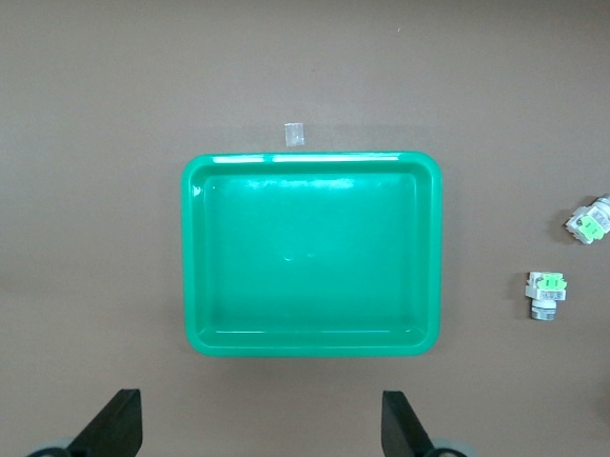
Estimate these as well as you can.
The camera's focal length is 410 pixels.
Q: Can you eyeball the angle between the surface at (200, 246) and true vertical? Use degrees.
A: 21
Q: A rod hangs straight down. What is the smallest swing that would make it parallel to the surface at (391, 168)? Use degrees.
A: 35
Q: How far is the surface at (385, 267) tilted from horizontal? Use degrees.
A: 1
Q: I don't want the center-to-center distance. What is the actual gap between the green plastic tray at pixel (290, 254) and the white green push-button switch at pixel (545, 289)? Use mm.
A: 125
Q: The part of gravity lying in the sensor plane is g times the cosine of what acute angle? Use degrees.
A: 86
